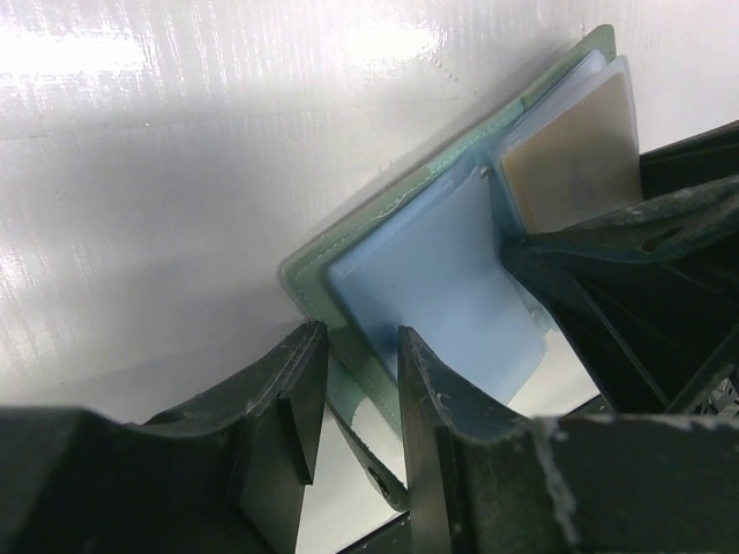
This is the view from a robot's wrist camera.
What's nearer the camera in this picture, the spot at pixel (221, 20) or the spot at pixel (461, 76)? The spot at pixel (221, 20).
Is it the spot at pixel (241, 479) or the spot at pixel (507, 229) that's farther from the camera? The spot at pixel (507, 229).
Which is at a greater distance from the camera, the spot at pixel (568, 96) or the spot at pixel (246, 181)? The spot at pixel (568, 96).
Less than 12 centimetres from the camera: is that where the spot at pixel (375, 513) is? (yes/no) No.
